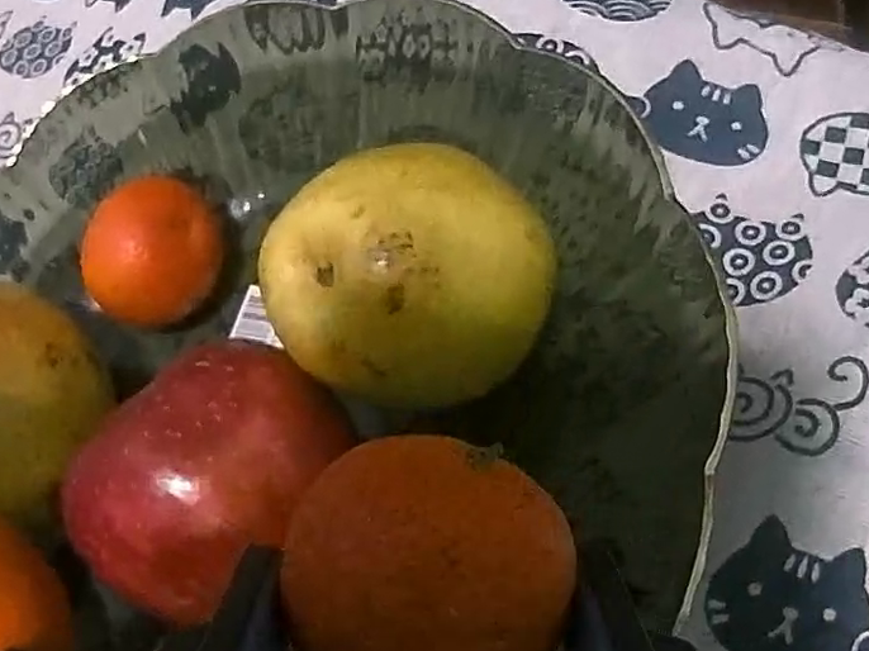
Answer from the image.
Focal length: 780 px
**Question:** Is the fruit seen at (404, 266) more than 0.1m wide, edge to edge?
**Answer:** No

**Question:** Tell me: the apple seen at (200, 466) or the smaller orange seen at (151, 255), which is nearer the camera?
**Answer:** apple

